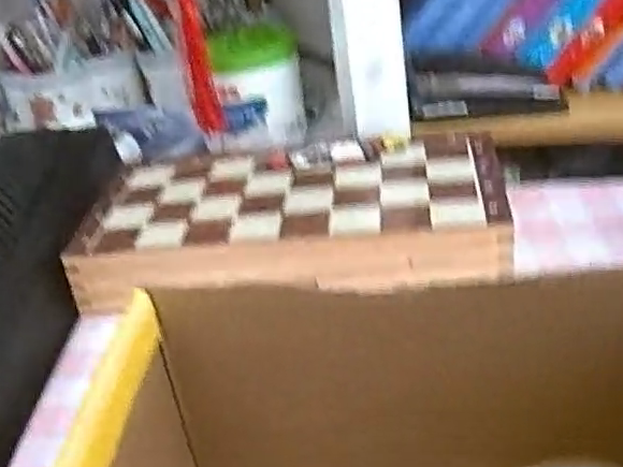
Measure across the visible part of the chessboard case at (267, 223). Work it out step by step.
Physical span ≈ 28.0 cm
Endpoints: (74, 241), (507, 202)
Span in the image = sqrt((507 - 74)^2 + (241 - 202)^2) = 435 px
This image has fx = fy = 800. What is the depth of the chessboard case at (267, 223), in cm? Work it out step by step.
Depth = focal length * physical span / span in the image = 800 * 28.0 / 435 = 51.5 cm
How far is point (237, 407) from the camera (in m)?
0.336
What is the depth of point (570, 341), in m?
0.310
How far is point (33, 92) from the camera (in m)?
0.691
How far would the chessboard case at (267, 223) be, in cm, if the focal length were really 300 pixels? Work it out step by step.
Depth = focal length * physical span / span in the image = 300 * 28.0 / 435 = 19.3 cm
